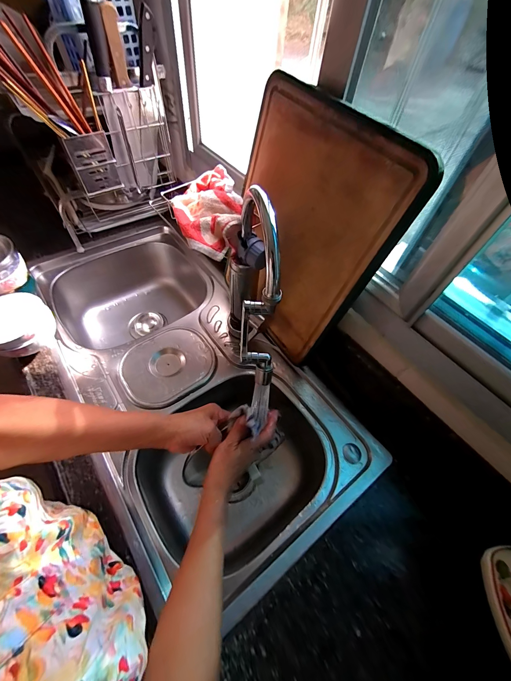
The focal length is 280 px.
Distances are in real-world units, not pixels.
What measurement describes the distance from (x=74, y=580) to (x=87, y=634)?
0.062 meters

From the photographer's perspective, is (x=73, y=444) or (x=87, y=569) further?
(x=73, y=444)

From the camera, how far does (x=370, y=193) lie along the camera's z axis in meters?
0.345

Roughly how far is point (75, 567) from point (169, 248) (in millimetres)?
849

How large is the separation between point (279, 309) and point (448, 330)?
0.941 feet

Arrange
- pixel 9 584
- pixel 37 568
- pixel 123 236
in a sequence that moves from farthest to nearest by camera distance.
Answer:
pixel 123 236 > pixel 37 568 > pixel 9 584

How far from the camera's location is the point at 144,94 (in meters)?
0.565

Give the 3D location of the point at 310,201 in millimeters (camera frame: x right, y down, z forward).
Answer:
(83, -211, 419)

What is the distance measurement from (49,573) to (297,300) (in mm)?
473

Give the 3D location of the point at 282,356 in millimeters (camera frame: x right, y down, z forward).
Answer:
(59, 37, 613)

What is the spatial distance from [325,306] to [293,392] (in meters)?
0.198

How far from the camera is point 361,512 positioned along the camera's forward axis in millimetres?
447

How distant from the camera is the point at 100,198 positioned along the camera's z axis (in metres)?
0.751

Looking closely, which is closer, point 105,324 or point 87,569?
point 87,569

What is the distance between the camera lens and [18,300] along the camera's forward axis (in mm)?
528

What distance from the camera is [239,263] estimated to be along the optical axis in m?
0.476

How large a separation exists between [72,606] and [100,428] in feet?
0.527

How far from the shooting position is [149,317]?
0.855 metres

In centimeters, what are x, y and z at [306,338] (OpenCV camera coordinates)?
(9.8, -0.5, 53.0)

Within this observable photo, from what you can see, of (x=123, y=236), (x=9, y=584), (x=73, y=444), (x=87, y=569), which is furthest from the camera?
(x=123, y=236)

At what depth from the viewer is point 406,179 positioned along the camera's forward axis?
31.1 cm

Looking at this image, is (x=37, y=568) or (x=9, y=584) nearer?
(x=9, y=584)

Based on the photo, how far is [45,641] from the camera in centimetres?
19.3
